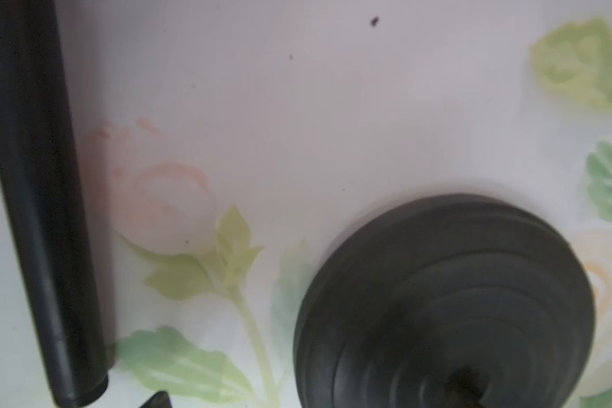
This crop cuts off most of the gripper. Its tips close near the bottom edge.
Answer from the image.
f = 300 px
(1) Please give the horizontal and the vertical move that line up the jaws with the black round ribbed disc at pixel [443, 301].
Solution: right 1.7 inches, up 1.0 inches
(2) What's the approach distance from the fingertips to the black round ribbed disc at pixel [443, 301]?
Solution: ~0.6 inches
